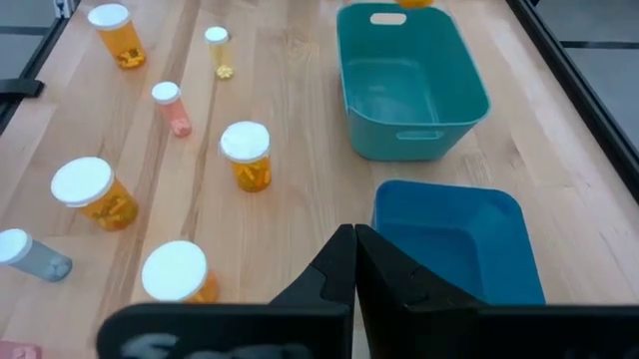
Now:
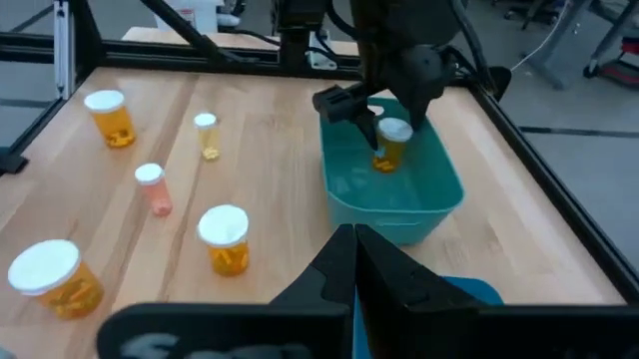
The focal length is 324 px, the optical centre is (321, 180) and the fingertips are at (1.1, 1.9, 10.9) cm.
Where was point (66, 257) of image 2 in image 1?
[100, 174]
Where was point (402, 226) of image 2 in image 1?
[423, 141]
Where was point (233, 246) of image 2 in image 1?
[255, 162]
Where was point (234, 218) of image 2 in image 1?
[255, 133]
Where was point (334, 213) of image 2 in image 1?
[354, 128]
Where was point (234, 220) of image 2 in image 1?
[255, 135]
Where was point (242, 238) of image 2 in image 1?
[264, 153]
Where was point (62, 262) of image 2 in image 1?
[97, 178]
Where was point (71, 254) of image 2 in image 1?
[104, 171]
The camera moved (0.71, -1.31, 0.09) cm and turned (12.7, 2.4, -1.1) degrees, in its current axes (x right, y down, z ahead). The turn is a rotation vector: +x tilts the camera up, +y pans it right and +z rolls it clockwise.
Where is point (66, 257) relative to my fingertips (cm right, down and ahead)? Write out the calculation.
Same point in image 1: (100, 174)
Lens distortion: small, but there's too little parallax to triangulate reliably
Estimated depth ≈ 25.5 cm
Right of the camera ≈ -20.4 cm
Down from the camera ≈ 6.1 cm
From the fingertips = (right, down, depth) - fingertips = (-20.4, 6.1, 25.5) - (1.1, 1.9, 10.9) = (-21.5, 4.2, 14.6) cm
If I closed now, would that point be between the fingertips? no
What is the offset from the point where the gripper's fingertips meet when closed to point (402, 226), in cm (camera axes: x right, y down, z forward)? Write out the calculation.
Same point in image 1: (423, 141)
Lens distortion: small, but there's too little parallax to triangulate reliably
Estimated depth ≈ 32.8 cm
Right of the camera = (x - centre x) × depth / focal length = (402 - 321) × 32.8 / 324 = 8.2 cm
Down from the camera = (y - centre y) × depth / focal length = (226 - 180) × 32.8 / 324 = 4.7 cm
From the fingertips = (right, down, depth) - fingertips = (8.2, 4.7, 32.8) - (1.1, 1.9, 10.9) = (7.1, 2.8, 21.9) cm
If I closed now, would that point be between the fingertips? no
